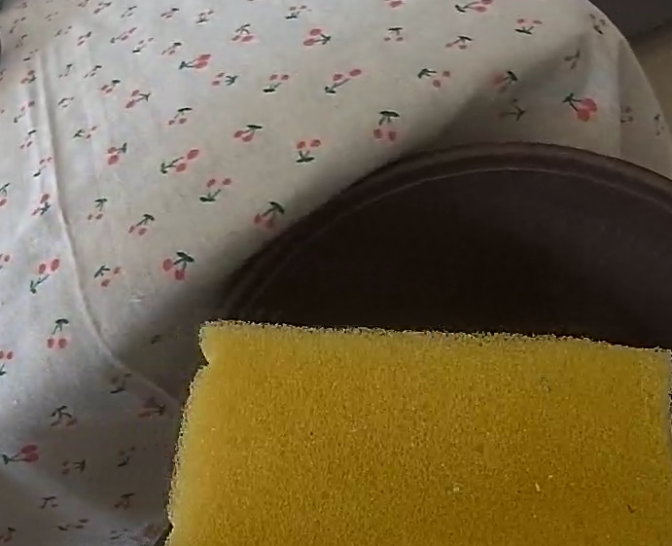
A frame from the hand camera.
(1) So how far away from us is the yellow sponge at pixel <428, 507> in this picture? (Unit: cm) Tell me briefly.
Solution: The yellow sponge at pixel <428, 507> is at a depth of 8.6 cm.
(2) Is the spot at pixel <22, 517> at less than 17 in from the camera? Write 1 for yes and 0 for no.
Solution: 1
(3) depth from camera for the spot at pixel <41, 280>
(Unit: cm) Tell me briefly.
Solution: From the lens, the spot at pixel <41, 280> is about 24.5 cm away.
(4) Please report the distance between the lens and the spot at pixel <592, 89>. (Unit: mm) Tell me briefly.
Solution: From the lens, the spot at pixel <592, 89> is about 262 mm away.
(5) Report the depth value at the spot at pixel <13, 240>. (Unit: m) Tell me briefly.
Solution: In camera coordinates, the spot at pixel <13, 240> has a depth of 0.264 m.
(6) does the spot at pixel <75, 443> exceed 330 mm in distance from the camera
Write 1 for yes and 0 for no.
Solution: 0
